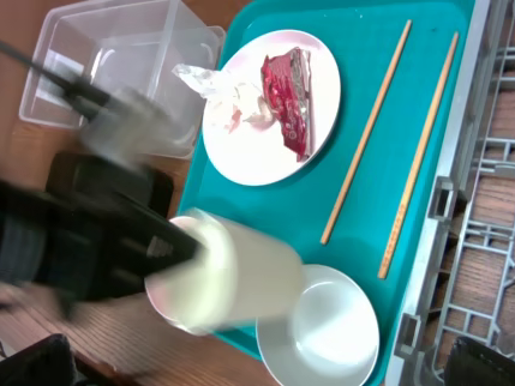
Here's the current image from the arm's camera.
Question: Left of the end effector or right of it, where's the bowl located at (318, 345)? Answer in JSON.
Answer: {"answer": "right"}

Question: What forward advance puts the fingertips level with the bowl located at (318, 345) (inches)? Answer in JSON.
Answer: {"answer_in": 8.9}

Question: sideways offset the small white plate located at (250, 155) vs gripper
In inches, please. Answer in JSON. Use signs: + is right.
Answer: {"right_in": -0.5}

